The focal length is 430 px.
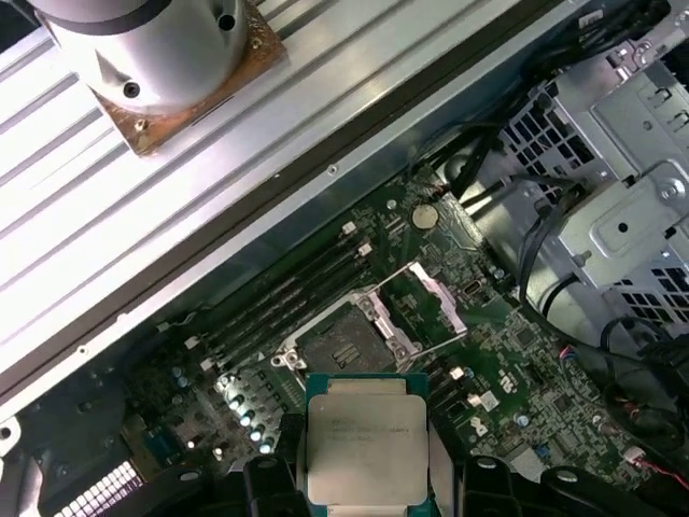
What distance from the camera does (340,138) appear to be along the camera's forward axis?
0.628 ft

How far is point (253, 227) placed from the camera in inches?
7.51

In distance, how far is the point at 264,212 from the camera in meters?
0.191

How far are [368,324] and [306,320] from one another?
0.049m

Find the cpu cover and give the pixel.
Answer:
(439, 302)

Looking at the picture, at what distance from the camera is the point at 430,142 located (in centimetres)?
31.6

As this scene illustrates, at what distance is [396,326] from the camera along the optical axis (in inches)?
12.96

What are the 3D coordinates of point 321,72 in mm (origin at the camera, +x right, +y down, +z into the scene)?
(-18, -165, 370)

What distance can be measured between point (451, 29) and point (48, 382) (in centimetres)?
38.6

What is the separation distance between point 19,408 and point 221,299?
16.0 centimetres

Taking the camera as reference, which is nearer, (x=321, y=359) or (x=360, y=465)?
(x=360, y=465)

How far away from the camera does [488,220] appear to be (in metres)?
0.355

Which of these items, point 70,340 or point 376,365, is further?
point 376,365

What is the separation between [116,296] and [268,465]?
4.69 inches

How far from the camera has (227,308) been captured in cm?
33.6

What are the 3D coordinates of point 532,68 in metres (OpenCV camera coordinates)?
(0.128, -0.132, 0.286)

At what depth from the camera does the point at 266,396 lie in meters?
0.329

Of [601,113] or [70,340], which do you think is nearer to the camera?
[70,340]
